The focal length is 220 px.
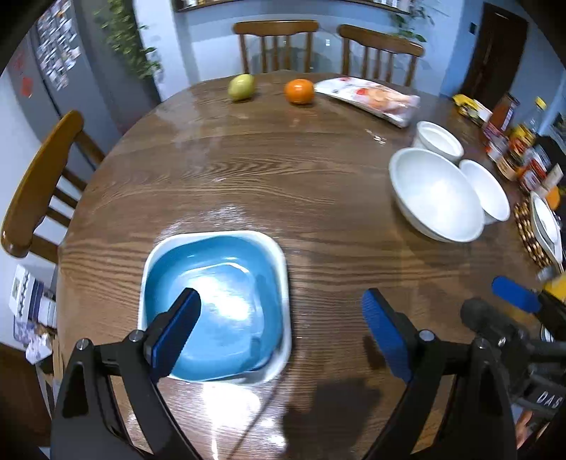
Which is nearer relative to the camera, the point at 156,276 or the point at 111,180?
the point at 156,276

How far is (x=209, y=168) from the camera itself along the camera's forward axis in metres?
0.30

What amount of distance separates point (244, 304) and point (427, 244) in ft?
0.76

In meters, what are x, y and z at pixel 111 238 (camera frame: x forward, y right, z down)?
(0.247, -0.257, 0.010)

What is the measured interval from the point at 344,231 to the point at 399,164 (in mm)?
115

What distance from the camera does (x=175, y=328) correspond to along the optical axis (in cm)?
8.1

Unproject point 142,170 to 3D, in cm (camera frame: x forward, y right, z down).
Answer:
(31.3, -25.2, -10.8)

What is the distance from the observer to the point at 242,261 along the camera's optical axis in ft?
0.69

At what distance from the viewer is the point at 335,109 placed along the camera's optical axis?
38.6cm

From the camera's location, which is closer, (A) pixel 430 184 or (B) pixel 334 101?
(A) pixel 430 184

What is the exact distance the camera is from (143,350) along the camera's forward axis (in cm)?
6.2

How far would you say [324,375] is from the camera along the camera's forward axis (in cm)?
16.9

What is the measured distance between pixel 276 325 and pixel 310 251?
0.09m

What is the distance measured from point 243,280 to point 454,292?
252mm

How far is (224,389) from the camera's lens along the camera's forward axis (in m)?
0.16

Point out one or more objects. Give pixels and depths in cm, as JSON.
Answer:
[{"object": "table", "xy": [247, 170], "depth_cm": 29.7}, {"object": "white square dish", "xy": [284, 318], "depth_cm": 17.3}, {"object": "blue plate", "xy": [215, 304], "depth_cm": 19.6}]

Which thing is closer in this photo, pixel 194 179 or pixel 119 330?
pixel 119 330

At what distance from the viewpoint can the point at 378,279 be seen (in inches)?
8.48
